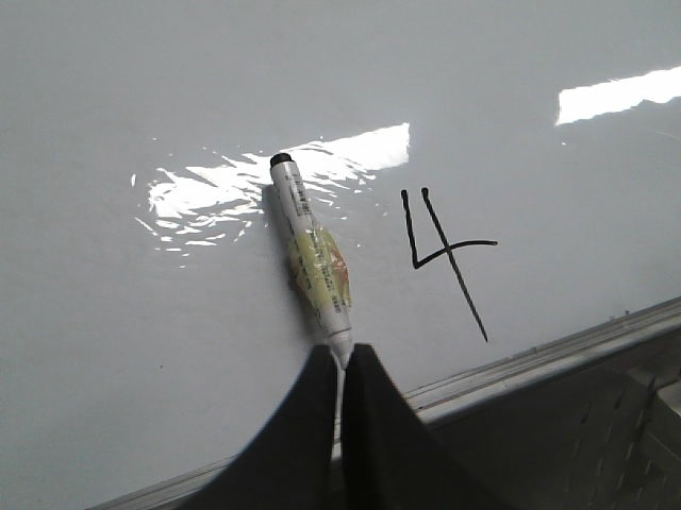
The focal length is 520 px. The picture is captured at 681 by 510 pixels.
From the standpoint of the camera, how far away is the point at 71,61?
0.293m

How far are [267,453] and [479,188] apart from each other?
28.5cm

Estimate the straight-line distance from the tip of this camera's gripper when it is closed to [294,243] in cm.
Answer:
16.4

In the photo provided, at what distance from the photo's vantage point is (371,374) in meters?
0.097

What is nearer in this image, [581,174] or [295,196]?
[295,196]

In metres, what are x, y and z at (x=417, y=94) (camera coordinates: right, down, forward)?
(0.050, -0.092, 0.346)

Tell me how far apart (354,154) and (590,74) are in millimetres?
202

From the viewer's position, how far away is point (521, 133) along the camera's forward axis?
1.171 feet

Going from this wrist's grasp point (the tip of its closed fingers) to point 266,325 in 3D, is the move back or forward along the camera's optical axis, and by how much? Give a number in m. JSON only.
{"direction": "forward", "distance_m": 0.157}

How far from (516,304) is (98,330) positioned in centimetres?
22.9

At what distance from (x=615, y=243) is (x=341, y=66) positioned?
8.38 inches

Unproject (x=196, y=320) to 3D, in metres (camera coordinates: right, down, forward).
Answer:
(-0.073, 0.044, 0.266)

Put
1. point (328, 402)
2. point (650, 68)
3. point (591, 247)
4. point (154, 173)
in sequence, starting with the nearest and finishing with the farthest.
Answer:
point (328, 402), point (154, 173), point (591, 247), point (650, 68)

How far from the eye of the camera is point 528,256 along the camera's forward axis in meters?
0.326

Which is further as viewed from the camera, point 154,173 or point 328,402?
point 154,173

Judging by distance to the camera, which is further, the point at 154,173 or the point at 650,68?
the point at 650,68

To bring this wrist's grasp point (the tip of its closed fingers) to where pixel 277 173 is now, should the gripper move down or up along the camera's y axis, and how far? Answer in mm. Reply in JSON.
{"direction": "up", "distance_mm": 66}

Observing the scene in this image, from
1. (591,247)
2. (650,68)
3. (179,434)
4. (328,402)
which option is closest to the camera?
(328,402)

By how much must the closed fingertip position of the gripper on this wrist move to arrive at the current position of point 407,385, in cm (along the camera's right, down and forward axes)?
(3.6, 4.8, 16.4)

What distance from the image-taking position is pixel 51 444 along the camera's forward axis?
23.4 cm

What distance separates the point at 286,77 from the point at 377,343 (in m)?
0.170

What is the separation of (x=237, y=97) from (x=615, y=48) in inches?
11.66

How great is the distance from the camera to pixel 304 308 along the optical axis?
0.282 meters

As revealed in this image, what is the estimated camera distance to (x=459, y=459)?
0.990 feet

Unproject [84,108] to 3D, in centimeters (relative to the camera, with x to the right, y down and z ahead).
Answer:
(-13.8, -6.8, 28.6)

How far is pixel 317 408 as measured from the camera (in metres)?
0.085

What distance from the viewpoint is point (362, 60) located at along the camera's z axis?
0.343 m
